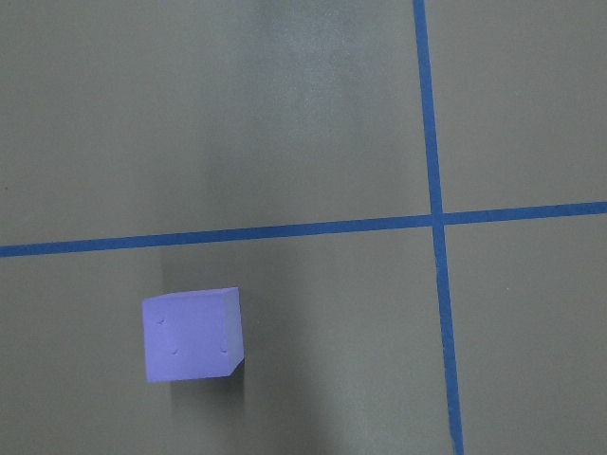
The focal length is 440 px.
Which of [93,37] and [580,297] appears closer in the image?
[580,297]

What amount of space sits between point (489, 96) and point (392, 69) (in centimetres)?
8.8

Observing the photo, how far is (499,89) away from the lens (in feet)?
1.251

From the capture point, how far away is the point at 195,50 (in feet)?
1.298

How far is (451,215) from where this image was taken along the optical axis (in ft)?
1.236

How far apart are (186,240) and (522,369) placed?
1.006ft

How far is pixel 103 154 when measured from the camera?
15.50 inches

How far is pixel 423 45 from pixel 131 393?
0.398 meters

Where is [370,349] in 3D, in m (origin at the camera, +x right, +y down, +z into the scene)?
(0.057, 0.105, 0.373)

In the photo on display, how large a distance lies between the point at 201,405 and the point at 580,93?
0.424m

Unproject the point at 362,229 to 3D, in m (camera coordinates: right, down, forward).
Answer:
(0.051, 0.003, 0.379)

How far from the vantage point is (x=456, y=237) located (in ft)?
1.232

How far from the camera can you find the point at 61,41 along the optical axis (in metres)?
0.402

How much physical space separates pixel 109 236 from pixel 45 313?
0.088 m

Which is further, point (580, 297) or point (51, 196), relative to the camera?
point (51, 196)

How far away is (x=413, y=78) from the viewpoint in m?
0.385

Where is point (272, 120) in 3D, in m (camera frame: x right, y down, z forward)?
(-0.028, -0.093, 0.389)

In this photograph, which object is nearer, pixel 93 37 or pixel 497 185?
pixel 497 185

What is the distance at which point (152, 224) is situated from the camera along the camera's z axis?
38.8 centimetres

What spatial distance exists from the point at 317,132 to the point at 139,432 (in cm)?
30.3

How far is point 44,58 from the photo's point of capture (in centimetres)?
40.2
